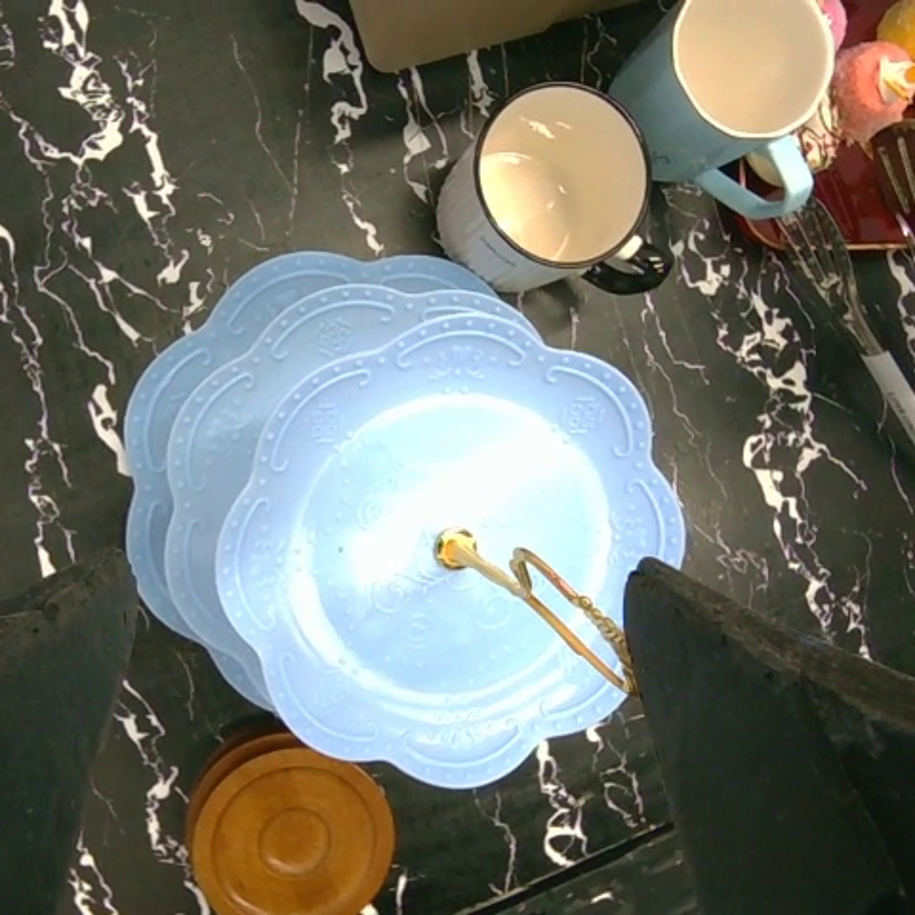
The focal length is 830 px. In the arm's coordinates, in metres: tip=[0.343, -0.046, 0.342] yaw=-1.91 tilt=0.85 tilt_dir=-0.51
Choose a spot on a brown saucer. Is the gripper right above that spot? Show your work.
Brown saucer: at (294, 820)
Spot straight below the gripper: (315, 508)
Offset right in the picture ≈ 0.006 m, after correcting for the viewing angle (in raw pixels, the point is left of the landing spot)
Offset up in the picture ≈ -0.188 m
Picture right, in the arm's axes = (cos(yaw), sin(yaw)) = (cos(-1.91), sin(-1.91)) = (-0.333, -0.943)
Picture up, in the arm's axes = (-sin(yaw), cos(yaw)) = (0.943, -0.333)
Move = offset right × picture right + offset up × picture up = 0.006 × (-0.333, -0.943) + (-0.188) × (0.943, -0.333) = (-0.179, 0.057) m
Target = tip + move = (0.343, -0.046) + (-0.179, 0.057) = (0.164, 0.011) m
Length of the move = √((-0.179)² + 0.057²) = 0.188 m
Lined up (within 0.02 m)? 0.188 ≥ 0.02, so no
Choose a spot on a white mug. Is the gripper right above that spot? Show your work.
White mug: at (542, 201)
Spot straight below the gripper: (315, 508)
Offset right in the picture ≈ 0.119 m
Offset up in the picture ≈ 0.134 m
Picture right, in the arm's axes = (cos(yaw), sin(yaw)) = (cos(-1.91), sin(-1.91)) = (-0.333, -0.943)
Picture up, in the arm's axes = (-sin(yaw), cos(yaw)) = (0.943, -0.333)
Move = offset right × picture right + offset up × picture up = 0.119 × (-0.333, -0.943) + 0.134 × (0.943, -0.333) = (0.087, -0.157) m
Target = tip + move = (0.343, -0.046) + (0.087, -0.157) = (0.430, -0.203) m
Length of the move = √(0.087² + (-0.157)²) = 0.179 m
Lined up (within 0.02 m)? 0.179 ≥ 0.02, so no
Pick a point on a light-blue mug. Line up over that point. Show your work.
Light-blue mug: at (721, 84)
Spot straight below the gripper: (315, 508)
Offset right in the picture ≈ 0.204 m
Offset up in the picture ≈ 0.190 m
Picture right, in the arm's axes = (cos(yaw), sin(yaw)) = (cos(-1.91), sin(-1.91)) = (-0.333, -0.943)
Picture up, in the arm's axes = (-sin(yaw), cos(yaw)) = (0.943, -0.333)
Move = offset right × picture right + offset up × picture up = 0.204 × (-0.333, -0.943) + 0.190 × (0.943, -0.333) = (0.111, -0.256) m
Target = tip + move = (0.343, -0.046) + (0.111, -0.256) = (0.454, -0.302) m
Length of the move = √(0.111² + (-0.256)²) = 0.279 m
Lined up already (within 0.02 m)? 0.279 ≥ 0.02, so no
